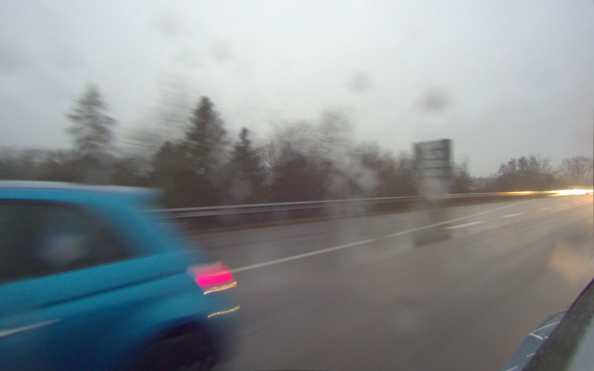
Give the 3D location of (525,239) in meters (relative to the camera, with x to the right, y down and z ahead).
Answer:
(6.19, 1.46, 8.16)

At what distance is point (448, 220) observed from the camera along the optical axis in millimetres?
12117

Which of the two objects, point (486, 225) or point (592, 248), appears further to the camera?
point (486, 225)

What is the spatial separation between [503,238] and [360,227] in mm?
3916

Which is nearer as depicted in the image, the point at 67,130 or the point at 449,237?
the point at 449,237

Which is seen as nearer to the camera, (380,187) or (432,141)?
(380,187)

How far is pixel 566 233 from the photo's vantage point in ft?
29.5

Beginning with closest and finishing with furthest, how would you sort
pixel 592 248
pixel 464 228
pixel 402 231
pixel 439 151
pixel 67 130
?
pixel 592 248 → pixel 402 231 → pixel 464 228 → pixel 439 151 → pixel 67 130

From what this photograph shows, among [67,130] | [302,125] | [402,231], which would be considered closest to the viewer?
[402,231]

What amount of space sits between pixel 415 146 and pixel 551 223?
13.6 meters

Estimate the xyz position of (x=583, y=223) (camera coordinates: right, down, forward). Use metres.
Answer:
(10.64, 1.47, 11.26)

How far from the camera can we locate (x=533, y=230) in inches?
383

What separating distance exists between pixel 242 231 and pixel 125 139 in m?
6.48

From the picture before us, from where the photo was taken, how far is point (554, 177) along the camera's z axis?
54.1 meters

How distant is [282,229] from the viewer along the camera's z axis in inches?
384

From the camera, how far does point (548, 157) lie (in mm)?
58472

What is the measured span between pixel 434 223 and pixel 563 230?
362 centimetres

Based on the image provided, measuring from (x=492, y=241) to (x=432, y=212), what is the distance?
7.66 m

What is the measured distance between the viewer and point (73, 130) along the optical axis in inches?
1454

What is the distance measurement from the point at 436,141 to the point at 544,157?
51.5 meters

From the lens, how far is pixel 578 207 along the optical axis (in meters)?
18.4

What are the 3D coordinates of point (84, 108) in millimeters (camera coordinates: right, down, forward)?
(-24998, -8538, 36861)

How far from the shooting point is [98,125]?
36982mm
